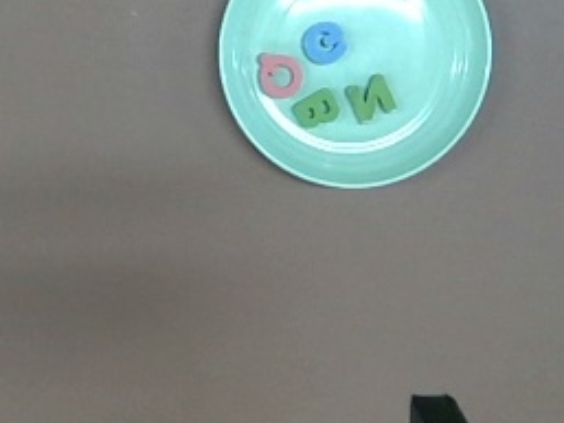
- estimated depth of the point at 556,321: 68cm.
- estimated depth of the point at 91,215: 66cm.
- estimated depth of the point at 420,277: 67cm.
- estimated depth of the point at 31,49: 63cm.
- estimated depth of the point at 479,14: 62cm.
